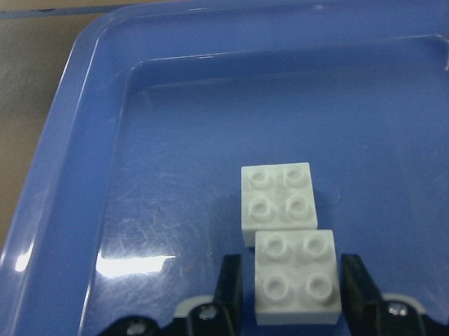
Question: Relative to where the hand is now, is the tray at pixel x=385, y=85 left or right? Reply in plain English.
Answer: I'd say right.

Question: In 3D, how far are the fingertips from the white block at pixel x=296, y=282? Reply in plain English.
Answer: About 0.018 m from the white block at pixel x=296, y=282.

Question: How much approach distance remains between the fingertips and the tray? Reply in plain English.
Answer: Roughly 0.085 m ahead of the tips.

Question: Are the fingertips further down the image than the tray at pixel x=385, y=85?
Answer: Yes.

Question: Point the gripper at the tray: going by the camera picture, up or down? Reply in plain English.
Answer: Shift up, then it points at the tray.

